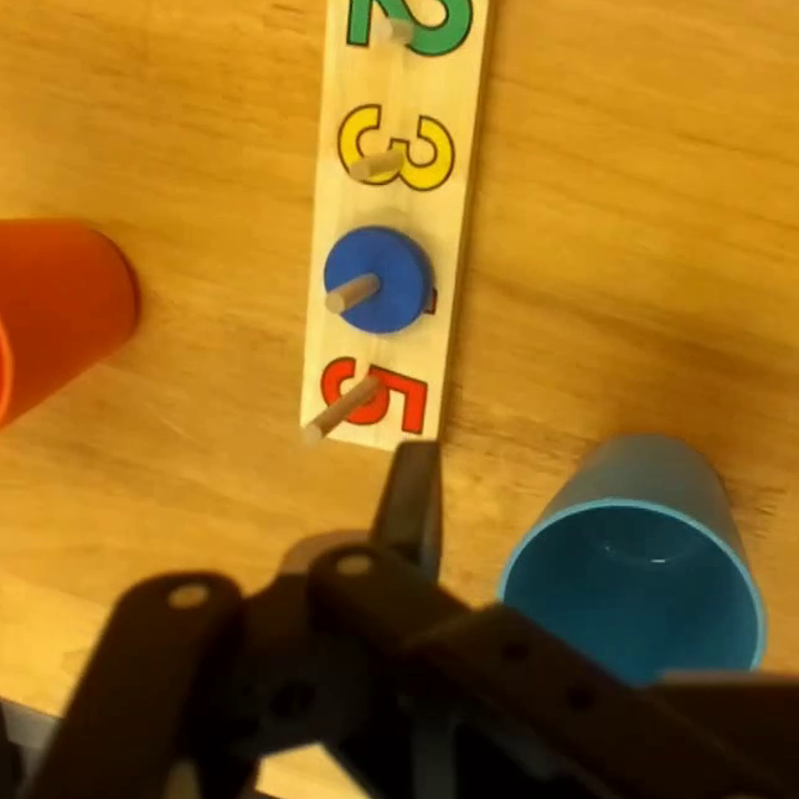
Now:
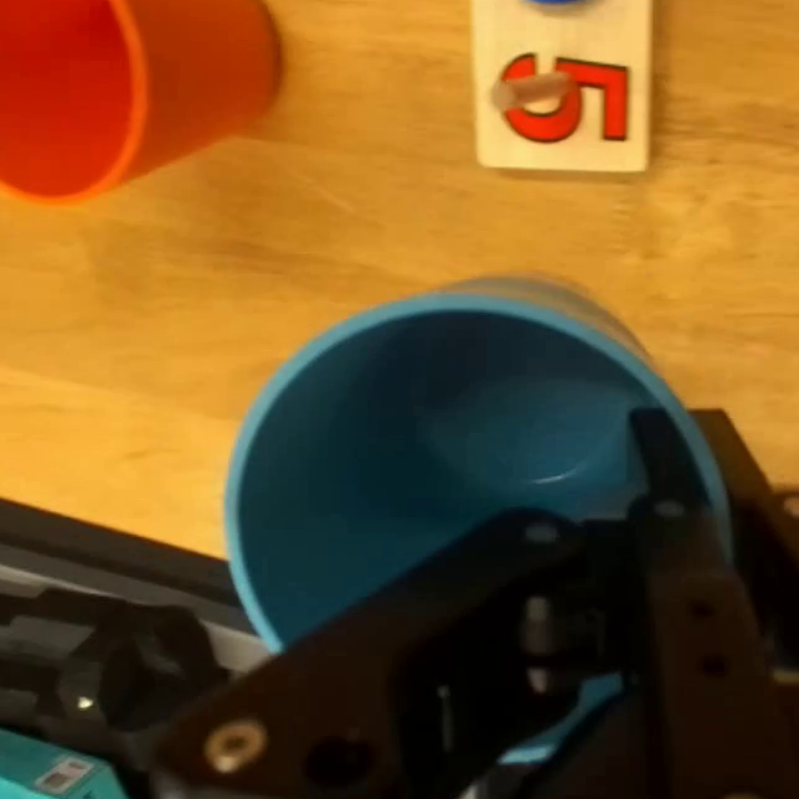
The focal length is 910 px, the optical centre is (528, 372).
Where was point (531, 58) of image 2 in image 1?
[351, 362]
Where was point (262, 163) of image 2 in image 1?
[109, 384]
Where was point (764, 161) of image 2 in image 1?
[529, 461]
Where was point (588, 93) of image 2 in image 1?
[394, 395]
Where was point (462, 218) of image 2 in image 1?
[282, 459]
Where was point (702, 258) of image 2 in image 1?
[476, 522]
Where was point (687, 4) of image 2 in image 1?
[479, 337]
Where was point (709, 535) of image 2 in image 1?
on the gripper
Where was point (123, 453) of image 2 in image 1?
out of view
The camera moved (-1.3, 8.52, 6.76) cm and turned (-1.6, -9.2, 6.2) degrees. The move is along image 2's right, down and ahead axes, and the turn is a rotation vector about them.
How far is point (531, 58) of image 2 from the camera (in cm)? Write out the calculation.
Same point in image 1: (351, 362)
Lens distortion: small
With the camera's turn undone = (351, 362) rotated by (1.6, 9.2, -6.2) degrees = (498, 348)
Disparity in y = 348 - 58 = 290 px
Pixels from centre = 348 - 372 = -24 px
Depth = (focal length * move down - pixels from centre * move ahead) / disparity = (910 * 8.52 - (-24) * 6.76) / 290 = (7753.2 - (-162.24)) / 290 = 7915.44 / 290 = 27.3 cm
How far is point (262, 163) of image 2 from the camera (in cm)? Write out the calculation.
Same point in image 1: (109, 384)
Lens distortion: small
With the camera's turn undone = (109, 384) rotated by (1.6, 9.2, -6.2) degrees = (277, 394)
Disparity in y = 394 - 163 = 231 px
Pixels from centre = 394 - 372 = 22 px
Depth = (focal length * move down - pixels from centre * move ahead) / disparity = (910 * 8.52 - 22 * 6.76) / 231 = (7753.2 - 148.72) / 231 = 7604.48 / 231 = 32.9 cm
